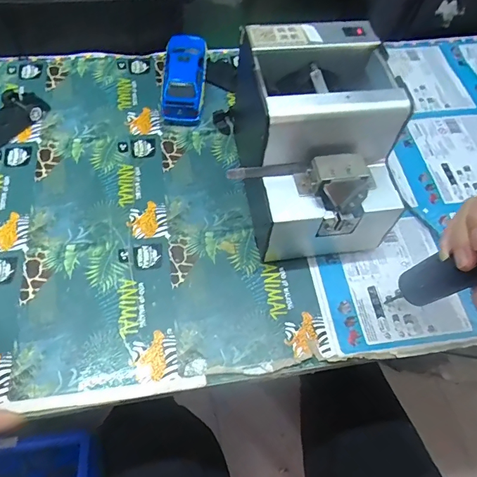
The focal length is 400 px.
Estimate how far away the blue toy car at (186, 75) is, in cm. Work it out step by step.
Endpoints: (188, 35), (179, 125)
Actual span ≈ 11.2 cm
Span in the image = √((188 - 179)² + (125 - 35)²) = 90 px
Depth = focal length × actual span / span in the image = 400 × 11.2 / 90 = 49.8 cm
